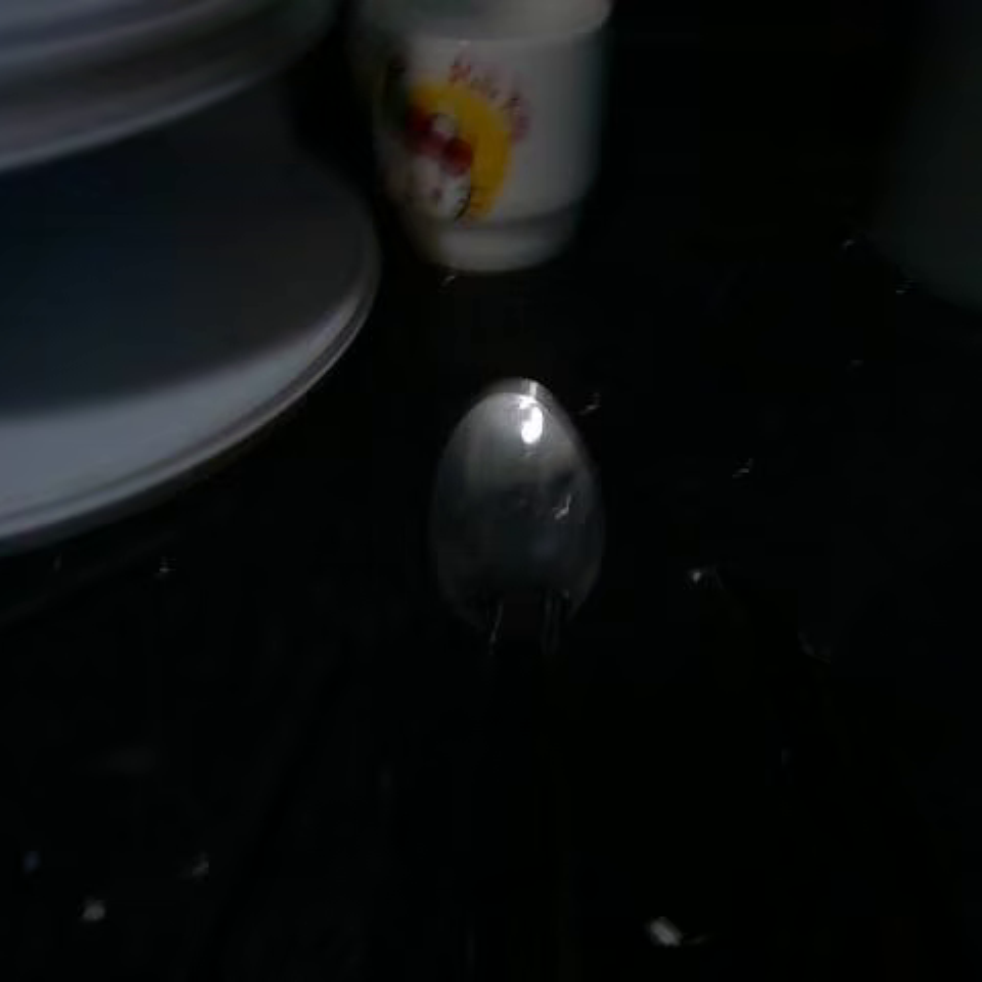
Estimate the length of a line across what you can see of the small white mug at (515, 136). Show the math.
Real span ≈ 7.5 cm
Edges: (375, 136), (598, 136)
Span in pixels = 598 - 375 = 223 px
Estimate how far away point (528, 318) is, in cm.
28.8
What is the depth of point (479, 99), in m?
0.253
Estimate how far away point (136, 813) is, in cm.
16.7
